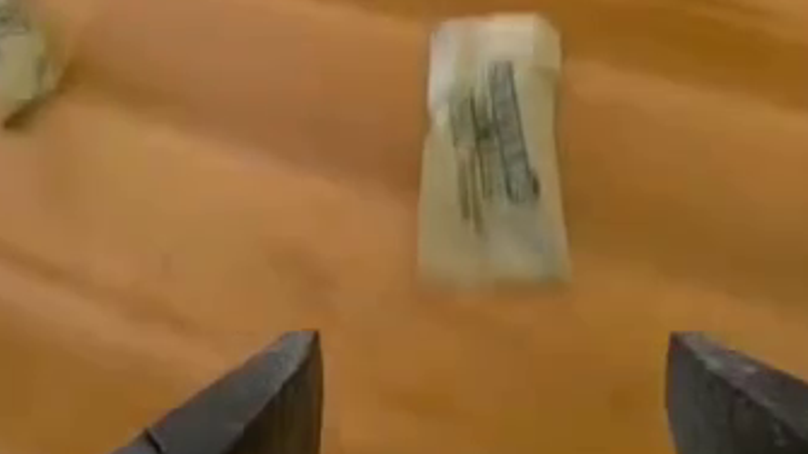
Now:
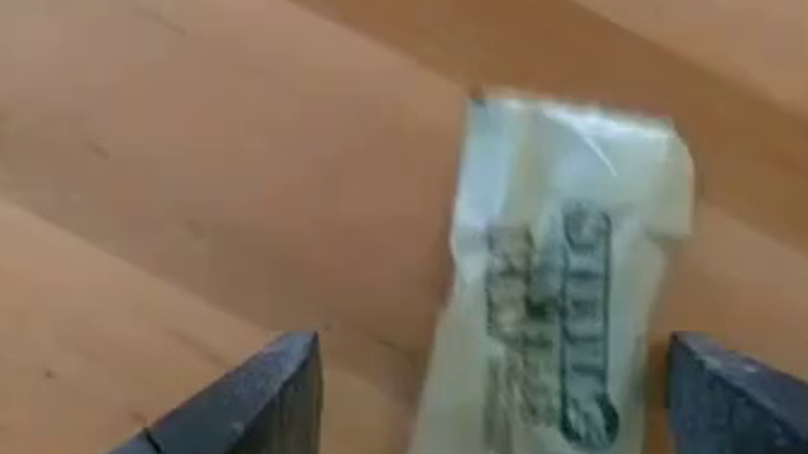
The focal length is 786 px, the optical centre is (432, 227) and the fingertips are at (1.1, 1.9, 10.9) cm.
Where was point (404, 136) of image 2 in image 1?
[396, 54]
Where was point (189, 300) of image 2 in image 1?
[291, 170]
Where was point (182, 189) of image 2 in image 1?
[286, 109]
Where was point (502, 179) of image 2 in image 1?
[452, 65]
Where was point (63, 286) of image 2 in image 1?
[224, 176]
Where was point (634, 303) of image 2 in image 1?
[535, 110]
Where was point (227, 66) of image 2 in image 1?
[303, 41]
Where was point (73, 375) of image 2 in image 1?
[229, 226]
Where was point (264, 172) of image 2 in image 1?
[326, 90]
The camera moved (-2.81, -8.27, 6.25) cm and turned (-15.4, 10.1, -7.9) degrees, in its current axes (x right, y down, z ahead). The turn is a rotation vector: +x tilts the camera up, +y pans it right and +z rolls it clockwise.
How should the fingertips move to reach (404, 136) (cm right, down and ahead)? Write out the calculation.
Same point in image 1: (396, 54)
Lens distortion: small
Without the rotation = (396, 54) rotated by (15.4, -10.1, 7.9) degrees = (286, -209)
Disparity in y = -209 - 136 = -345 px
Pixels from centre = -209 - 227 = -436 px
Depth = (focal length * move down - pixels from centre * move ahead) / disparity = (786 * (-8.27) - (-436) * 6.25) / (-345) = (-6500.22 - (-2725)) / (-345) = -3775.22 / (-345) = 10.9 cm
Right of the camera = (x - centre x) * depth / focal length = (404 - 432) * 10.9 / 786 = -0.4 cm
Down from the camera = (y - centre y) * depth / focal length = (136 - 227) * 10.9 / 786 = -1.3 cm
Offset = (right, down, depth) - fingertips = (-0.4, -1.3, 10.9) - (1.1, 1.9, 10.9) = (-1.5, -3.2, 0.0) cm
Is that point where the fingertips would close? no
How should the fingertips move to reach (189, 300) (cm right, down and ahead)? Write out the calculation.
Same point in image 1: (291, 170)
Lens distortion: small
Without the rotation = (291, 170) rotated by (15.4, -10.1, 7.9) degrees = (153, -93)
Disparity in y = -93 - 300 = -393 px
Pixels from centre = -93 - 227 = -320 px
Depth = (focal length * move down - pixels from centre * move ahead) / disparity = (786 * (-8.27) - (-320) * 6.25) / (-393) = (-6500.22 - (-2000)) / (-393) = -4500.22 / (-393) = 11.5 cm
Right of the camera = (x - centre x) * depth / focal length = (189 - 432) * 11.5 / 786 = -3.6 cm
Down from the camera = (y - centre y) * depth / focal length = (300 - 227) * 11.5 / 786 = 1.1 cm
Offset = (right, down, depth) - fingertips = (-3.6, 1.1, 11.5) - (1.1, 1.9, 10.9) = (-4.7, -0.8, 0.6) cm
Is that point where the fingertips would close? maybe
